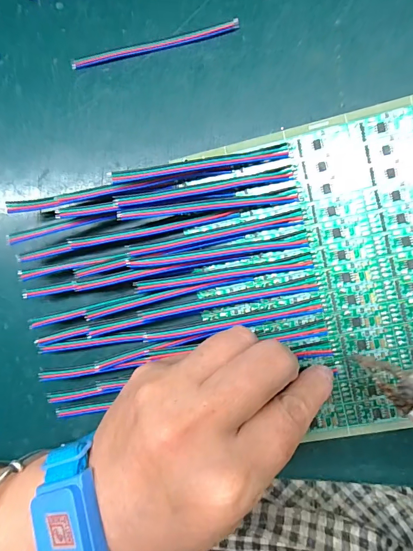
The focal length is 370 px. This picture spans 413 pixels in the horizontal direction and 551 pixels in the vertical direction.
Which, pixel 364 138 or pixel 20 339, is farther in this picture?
pixel 20 339

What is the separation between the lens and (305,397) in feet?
0.536

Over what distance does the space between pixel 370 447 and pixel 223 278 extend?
118 mm

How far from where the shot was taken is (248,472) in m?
0.129

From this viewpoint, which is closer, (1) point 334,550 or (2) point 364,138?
(2) point 364,138

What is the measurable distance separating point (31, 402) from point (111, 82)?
0.644 feet

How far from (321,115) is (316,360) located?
0.131 m

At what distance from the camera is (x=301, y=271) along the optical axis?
19.9 centimetres

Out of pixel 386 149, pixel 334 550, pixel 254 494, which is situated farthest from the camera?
pixel 334 550

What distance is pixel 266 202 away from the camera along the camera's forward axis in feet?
0.660

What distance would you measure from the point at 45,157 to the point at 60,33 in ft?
0.248

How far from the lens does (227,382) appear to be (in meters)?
0.142

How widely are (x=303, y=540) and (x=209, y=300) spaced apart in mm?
152

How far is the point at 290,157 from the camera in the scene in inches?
7.83

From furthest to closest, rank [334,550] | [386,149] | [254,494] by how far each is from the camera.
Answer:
[334,550] > [386,149] > [254,494]

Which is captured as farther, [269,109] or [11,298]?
[11,298]

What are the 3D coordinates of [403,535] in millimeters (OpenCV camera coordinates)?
(121, 159, 226)

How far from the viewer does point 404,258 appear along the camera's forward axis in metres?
0.190

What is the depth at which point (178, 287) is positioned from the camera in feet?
0.677

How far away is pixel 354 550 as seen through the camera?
0.213 metres

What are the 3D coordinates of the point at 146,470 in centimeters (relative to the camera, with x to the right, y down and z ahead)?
(-2.2, 7.2, 13.6)

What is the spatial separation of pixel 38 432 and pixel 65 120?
0.189 meters

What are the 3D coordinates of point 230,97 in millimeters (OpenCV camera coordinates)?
(14, -100, 207)
